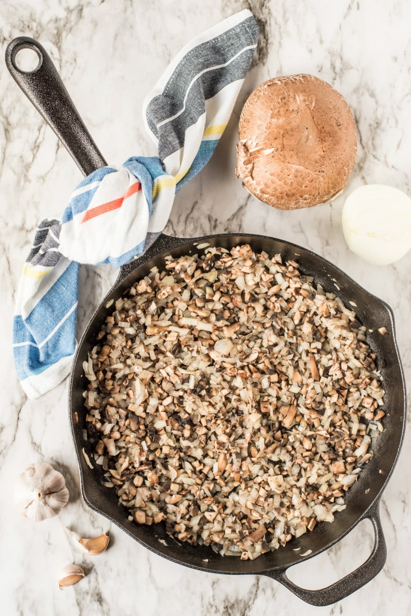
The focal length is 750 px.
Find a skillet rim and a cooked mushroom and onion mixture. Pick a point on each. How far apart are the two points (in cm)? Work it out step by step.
Skillet rim: at (159, 252), depth ~ 67.8 cm
Cooked mushroom and onion mixture: at (231, 399), depth ~ 68.2 cm
Difference in the image plane ~ 14.8 cm
Depth difference = 68.2 - 67.8 = 0.4 cm
Total distance = sqrt(difference in the image plane**2 + depth difference**2) = sqrt(14.8**2 + 0.4**2) = 14.8 cm
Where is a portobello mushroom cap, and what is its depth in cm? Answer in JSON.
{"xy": [296, 142], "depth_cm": 64.1}
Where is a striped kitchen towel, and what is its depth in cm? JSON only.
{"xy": [127, 198], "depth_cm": 65.2}
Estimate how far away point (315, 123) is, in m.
0.643
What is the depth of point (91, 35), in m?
0.724
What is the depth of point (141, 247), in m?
0.656
